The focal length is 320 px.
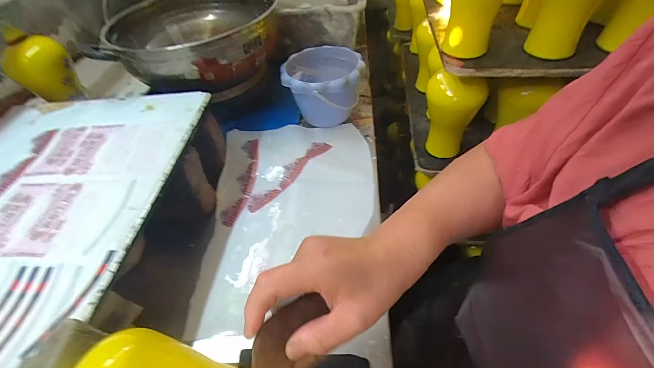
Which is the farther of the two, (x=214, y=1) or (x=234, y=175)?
(x=214, y=1)

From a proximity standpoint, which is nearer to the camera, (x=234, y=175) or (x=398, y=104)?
(x=234, y=175)

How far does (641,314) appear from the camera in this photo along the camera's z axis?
0.523 ft

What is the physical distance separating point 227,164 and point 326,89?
8.84 inches

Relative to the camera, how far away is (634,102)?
0.191 metres

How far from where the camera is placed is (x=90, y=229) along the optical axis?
1.208 ft

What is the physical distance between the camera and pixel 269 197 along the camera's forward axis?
0.550 m

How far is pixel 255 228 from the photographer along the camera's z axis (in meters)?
0.504

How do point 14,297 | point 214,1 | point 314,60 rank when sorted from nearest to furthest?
point 14,297
point 314,60
point 214,1

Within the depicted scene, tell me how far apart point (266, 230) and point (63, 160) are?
0.306 m

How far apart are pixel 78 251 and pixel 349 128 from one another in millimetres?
487

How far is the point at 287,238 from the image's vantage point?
48.6cm

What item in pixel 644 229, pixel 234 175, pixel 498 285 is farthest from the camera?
pixel 234 175

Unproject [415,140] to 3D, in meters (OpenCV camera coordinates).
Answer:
(0.199, -0.098, 0.721)

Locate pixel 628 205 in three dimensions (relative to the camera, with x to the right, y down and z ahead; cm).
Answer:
(17.6, 1.3, 18.9)

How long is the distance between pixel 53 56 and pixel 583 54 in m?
0.922

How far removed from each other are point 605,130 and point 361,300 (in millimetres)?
199

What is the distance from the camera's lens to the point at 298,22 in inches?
31.91

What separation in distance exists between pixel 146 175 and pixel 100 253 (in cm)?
11.4

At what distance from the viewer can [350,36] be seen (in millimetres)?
863

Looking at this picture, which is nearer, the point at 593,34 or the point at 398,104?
the point at 593,34

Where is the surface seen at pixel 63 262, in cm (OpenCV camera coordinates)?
(-27.7, 8.3, 34.1)

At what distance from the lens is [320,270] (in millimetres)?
235
